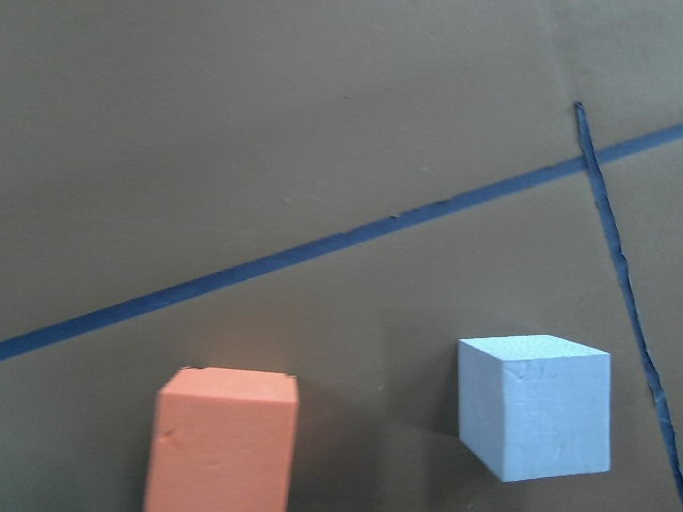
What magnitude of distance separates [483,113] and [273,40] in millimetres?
135

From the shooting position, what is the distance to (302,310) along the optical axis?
0.956 ft

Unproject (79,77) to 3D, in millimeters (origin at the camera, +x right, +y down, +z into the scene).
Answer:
(-145, -100, 273)

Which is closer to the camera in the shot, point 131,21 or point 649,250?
point 131,21

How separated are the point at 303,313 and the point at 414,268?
72mm

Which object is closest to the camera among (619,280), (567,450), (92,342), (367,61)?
(567,450)

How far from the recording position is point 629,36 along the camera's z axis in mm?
324

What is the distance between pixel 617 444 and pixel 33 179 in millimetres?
387

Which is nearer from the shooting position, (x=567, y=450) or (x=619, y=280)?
(x=567, y=450)

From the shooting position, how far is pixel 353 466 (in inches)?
11.63

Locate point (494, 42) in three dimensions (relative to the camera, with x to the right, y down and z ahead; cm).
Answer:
(9.5, -13.6, 31.0)

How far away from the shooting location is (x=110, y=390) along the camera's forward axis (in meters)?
0.276

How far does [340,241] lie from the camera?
295 mm

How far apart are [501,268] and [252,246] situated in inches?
6.03

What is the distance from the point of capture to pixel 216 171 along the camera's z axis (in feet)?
0.933

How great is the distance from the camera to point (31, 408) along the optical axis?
0.884 feet

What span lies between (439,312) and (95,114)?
22.8 cm

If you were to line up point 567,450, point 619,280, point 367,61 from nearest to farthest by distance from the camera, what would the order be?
1. point 567,450
2. point 367,61
3. point 619,280

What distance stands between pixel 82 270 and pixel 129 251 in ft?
0.088

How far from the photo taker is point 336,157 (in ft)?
0.967

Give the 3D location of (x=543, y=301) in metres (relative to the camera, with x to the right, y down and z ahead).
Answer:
(0.128, 0.027, 0.314)

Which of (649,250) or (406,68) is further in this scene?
(649,250)

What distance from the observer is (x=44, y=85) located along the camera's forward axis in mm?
270
